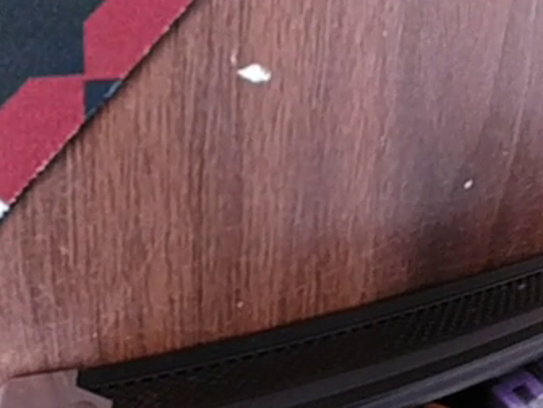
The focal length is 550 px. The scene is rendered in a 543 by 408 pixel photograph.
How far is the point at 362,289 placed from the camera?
0.111 meters

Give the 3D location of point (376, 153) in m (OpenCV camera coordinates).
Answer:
(0.020, -0.010, 0.104)

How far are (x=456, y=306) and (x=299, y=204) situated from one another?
0.133 feet

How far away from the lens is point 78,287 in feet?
0.301

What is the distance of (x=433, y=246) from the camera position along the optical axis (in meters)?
0.115

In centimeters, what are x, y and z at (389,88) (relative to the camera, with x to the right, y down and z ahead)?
(2.2, -2.2, 10.2)

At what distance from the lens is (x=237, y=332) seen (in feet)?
0.343

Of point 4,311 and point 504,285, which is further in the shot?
point 504,285

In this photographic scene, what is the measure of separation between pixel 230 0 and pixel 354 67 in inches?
1.02

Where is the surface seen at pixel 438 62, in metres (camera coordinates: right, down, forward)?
(0.033, -0.028, 0.104)

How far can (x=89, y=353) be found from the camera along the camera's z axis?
95 mm

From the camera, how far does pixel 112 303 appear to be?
0.095 meters

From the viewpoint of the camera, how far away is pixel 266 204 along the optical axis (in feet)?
0.327

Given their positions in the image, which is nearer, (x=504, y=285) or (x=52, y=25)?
(x=52, y=25)

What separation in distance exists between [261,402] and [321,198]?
40mm

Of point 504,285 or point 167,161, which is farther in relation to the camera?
point 504,285

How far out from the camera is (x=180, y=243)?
0.315 ft

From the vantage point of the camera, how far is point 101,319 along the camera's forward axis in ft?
0.311

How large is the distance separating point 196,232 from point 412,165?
0.147ft
